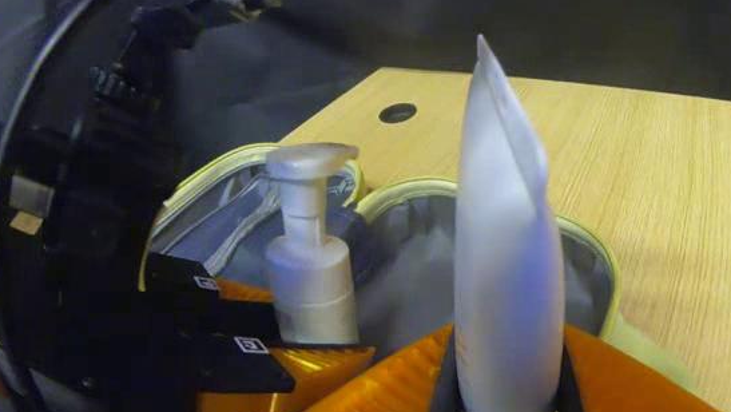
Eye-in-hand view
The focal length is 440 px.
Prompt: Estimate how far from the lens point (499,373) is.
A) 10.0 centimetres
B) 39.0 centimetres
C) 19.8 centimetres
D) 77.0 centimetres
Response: A)

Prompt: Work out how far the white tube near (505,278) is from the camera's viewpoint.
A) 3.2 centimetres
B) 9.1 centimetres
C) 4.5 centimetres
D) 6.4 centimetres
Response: B)

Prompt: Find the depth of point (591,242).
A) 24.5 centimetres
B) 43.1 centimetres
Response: A)

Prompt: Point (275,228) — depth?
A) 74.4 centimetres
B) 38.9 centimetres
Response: B)

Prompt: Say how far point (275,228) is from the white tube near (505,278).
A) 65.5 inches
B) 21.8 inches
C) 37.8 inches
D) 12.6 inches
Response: D)

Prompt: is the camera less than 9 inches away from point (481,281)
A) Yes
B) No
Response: A)

